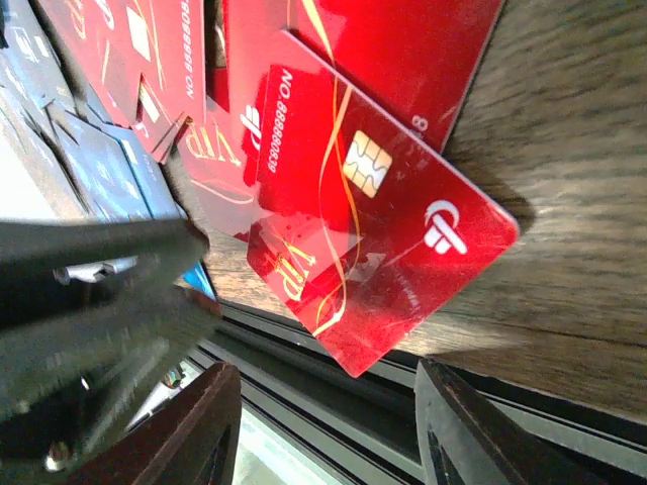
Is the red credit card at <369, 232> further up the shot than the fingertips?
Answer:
yes
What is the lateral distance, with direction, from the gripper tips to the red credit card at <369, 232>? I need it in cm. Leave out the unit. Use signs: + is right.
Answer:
0.8
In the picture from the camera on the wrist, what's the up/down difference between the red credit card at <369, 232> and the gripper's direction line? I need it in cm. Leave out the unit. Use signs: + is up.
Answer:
3.9
